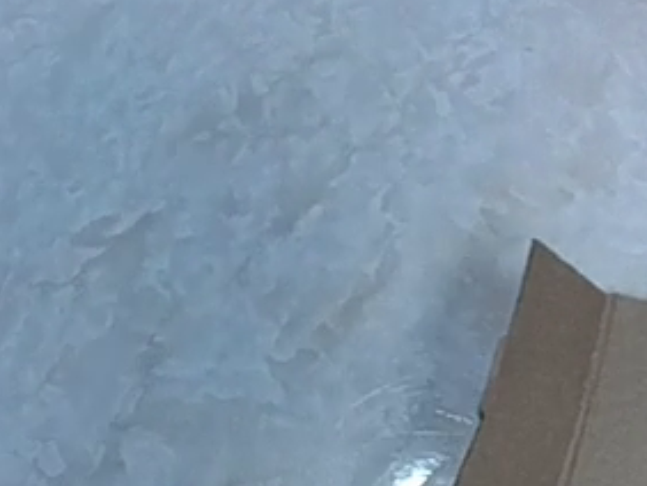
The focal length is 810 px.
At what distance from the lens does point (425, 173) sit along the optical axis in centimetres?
35.0

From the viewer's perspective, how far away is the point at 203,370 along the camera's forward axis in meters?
0.350

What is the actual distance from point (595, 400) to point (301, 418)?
0.119 m

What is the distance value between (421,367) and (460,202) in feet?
0.236

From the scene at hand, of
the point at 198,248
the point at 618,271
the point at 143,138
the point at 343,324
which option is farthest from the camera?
the point at 143,138

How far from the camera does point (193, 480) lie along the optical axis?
334 millimetres

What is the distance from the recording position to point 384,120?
0.364 metres

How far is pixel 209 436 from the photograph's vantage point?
33.9 centimetres

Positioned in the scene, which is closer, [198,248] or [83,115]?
[198,248]

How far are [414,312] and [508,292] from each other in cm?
3.9

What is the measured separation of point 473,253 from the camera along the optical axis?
0.332 metres

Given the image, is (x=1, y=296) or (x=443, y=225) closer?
(x=443, y=225)

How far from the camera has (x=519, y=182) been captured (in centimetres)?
33.6

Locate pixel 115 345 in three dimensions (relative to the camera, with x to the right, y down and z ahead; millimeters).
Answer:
(-96, 48, 367)

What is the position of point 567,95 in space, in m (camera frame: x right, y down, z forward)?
(0.108, -0.065, 0.342)

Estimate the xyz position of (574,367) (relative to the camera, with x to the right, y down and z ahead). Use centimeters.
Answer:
(9.4, 4.6, 29.1)

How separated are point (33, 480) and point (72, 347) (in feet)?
0.221

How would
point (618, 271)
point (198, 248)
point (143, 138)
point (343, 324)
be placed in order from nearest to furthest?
point (618, 271) → point (343, 324) → point (198, 248) → point (143, 138)

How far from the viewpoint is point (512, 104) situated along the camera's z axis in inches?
13.70

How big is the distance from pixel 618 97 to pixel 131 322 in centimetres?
24.2

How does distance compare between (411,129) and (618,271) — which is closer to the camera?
(618,271)

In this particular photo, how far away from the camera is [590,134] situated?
0.333 meters

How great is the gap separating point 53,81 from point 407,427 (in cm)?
27.6
